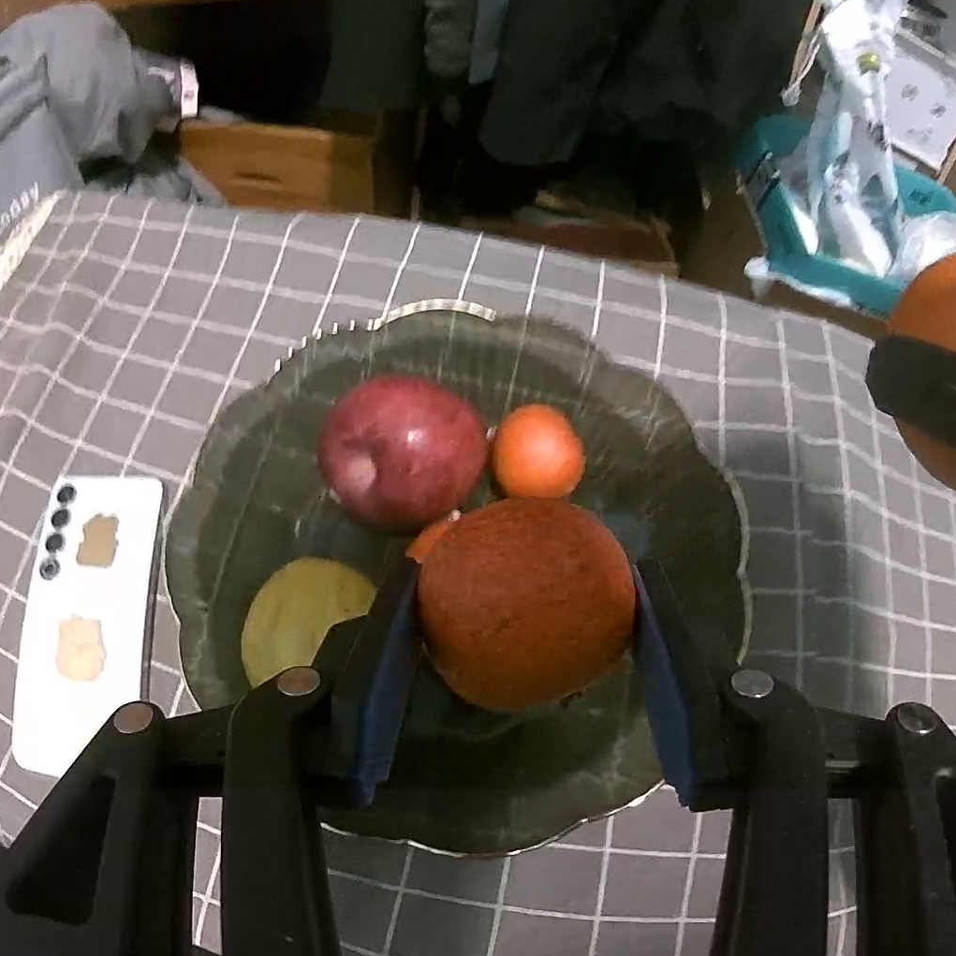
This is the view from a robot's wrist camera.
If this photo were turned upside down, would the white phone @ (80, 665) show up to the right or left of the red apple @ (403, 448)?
right
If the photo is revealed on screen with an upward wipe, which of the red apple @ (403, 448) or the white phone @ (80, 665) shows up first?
the white phone
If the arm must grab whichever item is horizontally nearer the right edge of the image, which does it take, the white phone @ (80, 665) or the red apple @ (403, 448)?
the red apple
